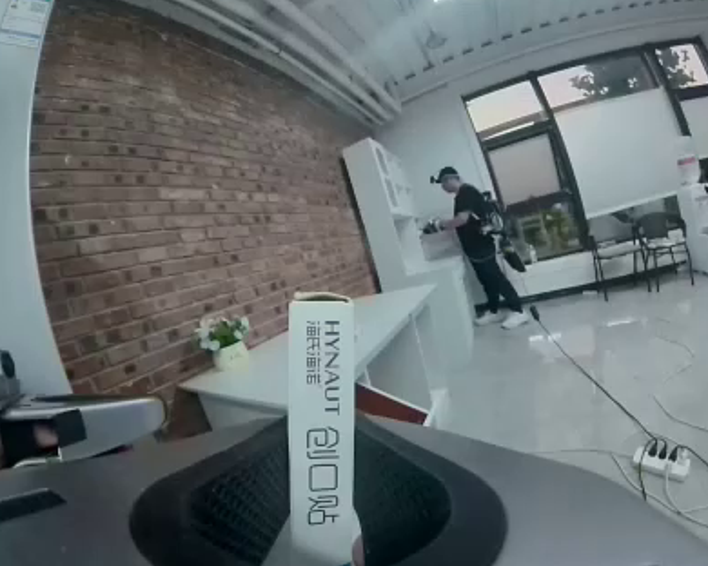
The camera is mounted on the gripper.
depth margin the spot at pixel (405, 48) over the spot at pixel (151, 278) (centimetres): 140.3
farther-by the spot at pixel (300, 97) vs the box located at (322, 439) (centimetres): 174.8
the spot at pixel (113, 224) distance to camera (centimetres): 69.2
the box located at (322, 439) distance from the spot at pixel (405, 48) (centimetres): 320.3
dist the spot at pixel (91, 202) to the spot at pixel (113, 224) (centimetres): 10.1
